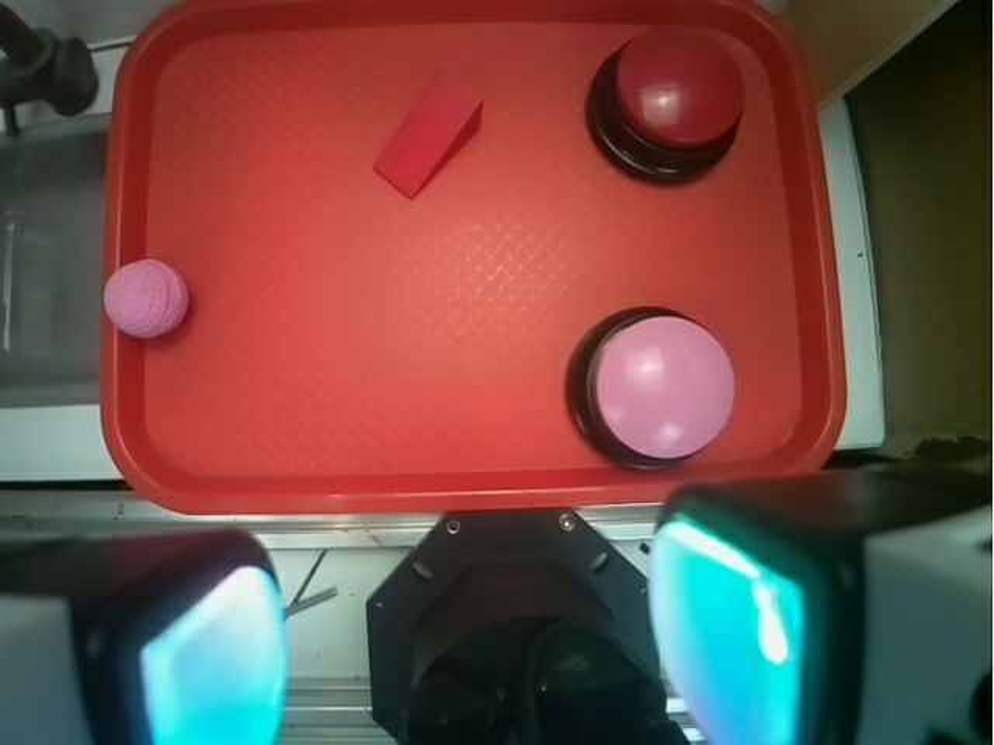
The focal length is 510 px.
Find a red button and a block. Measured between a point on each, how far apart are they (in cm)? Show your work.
Red button: pixel (668, 101), depth ≈ 26.1 cm
Block: pixel (427, 135), depth ≈ 28.0 cm
Gap across the image ≈ 12.8 cm
Depth gap = 28.0 - 26.1 = 1.9 cm
Straight-line distance = sqrt(gap across the image^2 + depth gap^2) = sqrt(12.8^2 + 1.9^2) = 12.9 cm
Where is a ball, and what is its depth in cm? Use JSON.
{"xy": [148, 300], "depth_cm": 26.1}
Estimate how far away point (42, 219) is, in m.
0.305
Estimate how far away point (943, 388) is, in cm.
26.5
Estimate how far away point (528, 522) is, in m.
0.267
